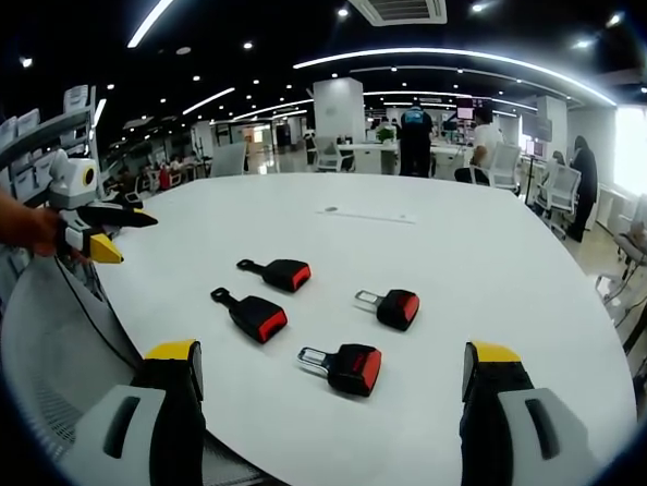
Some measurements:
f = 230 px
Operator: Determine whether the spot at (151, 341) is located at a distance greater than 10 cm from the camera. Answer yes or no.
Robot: Yes
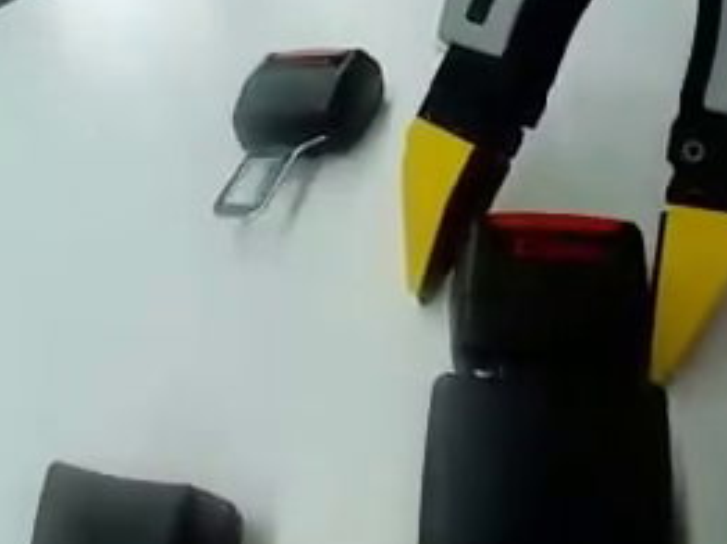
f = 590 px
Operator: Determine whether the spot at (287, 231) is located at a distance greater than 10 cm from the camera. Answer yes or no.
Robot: Yes
